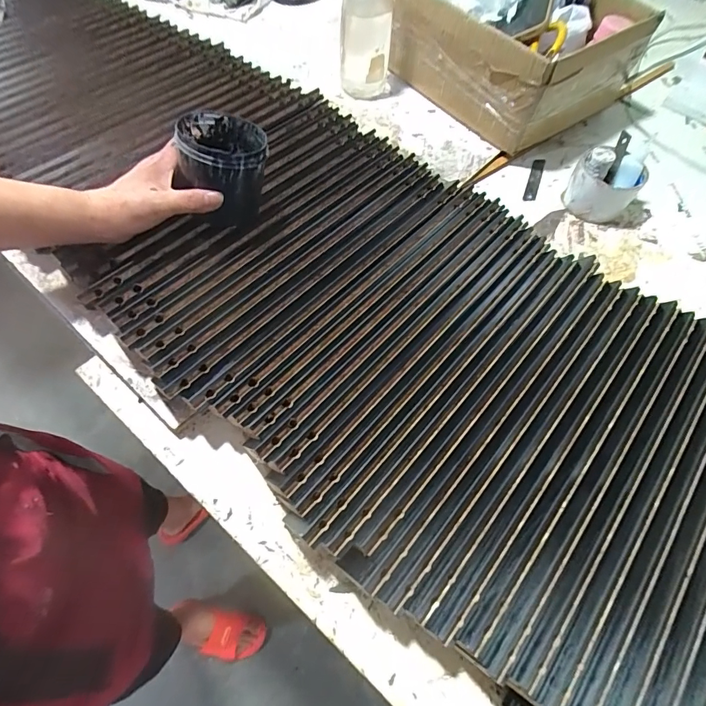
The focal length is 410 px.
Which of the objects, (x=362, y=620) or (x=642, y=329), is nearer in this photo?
(x=362, y=620)

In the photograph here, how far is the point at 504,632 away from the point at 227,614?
3.248 feet

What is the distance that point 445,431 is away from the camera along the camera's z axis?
13.71 inches

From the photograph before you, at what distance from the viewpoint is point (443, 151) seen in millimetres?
597

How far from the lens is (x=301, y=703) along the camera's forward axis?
101.5 cm

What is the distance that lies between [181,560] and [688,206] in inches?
52.27

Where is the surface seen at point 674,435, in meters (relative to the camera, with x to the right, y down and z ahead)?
(0.283, 0.073, 0.360)

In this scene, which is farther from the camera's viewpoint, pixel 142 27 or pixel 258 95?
pixel 142 27

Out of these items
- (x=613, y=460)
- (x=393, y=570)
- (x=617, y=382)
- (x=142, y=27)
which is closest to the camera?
(x=393, y=570)

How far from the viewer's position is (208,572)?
1.11 metres

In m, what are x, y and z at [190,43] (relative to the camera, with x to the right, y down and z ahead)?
(-0.261, -0.497, 0.658)

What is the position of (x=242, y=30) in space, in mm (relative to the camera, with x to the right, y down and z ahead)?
(-227, -663, 842)

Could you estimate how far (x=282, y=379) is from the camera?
1.205 feet

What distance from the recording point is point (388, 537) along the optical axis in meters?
0.31

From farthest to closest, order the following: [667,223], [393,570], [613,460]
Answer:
[667,223] > [613,460] > [393,570]

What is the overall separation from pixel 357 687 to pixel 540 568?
0.98 m

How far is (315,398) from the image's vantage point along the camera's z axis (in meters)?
0.36

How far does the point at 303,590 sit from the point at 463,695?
135mm

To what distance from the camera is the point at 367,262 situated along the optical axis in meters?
0.43

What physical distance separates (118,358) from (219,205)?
7.03 inches

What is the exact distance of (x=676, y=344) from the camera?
409 mm

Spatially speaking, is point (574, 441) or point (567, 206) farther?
point (567, 206)

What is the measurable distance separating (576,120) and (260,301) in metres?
0.58
